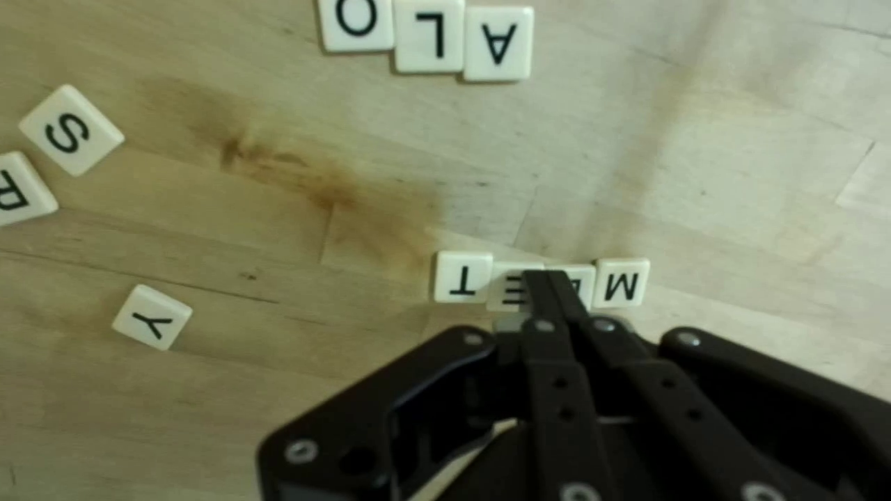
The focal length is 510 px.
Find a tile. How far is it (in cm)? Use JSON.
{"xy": [66, 126], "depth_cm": 13.8}
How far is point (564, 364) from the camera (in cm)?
10.4
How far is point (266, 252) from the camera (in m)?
0.165
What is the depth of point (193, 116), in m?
0.144
